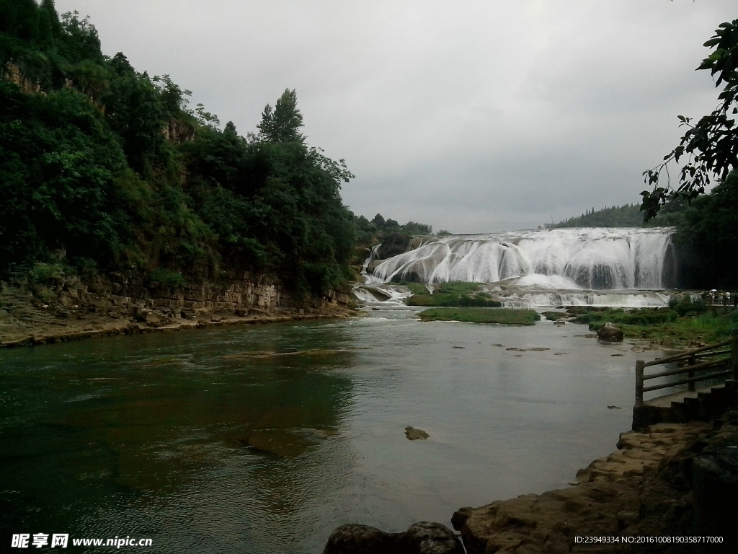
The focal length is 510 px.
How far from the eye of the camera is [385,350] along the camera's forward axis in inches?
595

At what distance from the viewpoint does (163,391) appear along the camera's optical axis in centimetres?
908

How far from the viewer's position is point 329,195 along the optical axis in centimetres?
3109

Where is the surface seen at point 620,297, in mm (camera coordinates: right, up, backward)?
(14817, -1212, -29938)

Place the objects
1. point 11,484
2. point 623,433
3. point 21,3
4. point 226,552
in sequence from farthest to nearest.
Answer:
1. point 21,3
2. point 623,433
3. point 11,484
4. point 226,552

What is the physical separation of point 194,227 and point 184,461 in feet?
61.8

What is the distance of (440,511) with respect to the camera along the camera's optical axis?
464 centimetres

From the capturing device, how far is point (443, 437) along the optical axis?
267 inches

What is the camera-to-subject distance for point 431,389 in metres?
9.92

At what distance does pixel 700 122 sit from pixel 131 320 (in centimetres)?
1904

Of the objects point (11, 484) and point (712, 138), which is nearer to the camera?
point (712, 138)

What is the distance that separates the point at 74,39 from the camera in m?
27.5

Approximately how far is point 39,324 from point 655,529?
17.1 metres

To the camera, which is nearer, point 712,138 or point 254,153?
point 712,138

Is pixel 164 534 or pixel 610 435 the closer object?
pixel 164 534

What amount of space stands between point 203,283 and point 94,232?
19.9 ft

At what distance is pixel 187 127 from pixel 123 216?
1161 centimetres

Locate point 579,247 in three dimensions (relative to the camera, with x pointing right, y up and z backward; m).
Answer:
(17.23, 2.39, -41.62)

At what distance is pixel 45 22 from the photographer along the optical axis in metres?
21.0

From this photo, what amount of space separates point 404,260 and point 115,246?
93.3 ft

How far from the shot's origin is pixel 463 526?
400cm

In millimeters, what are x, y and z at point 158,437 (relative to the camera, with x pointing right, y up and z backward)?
(-2679, -2038, -6449)

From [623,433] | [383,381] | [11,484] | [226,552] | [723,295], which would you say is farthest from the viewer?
[723,295]
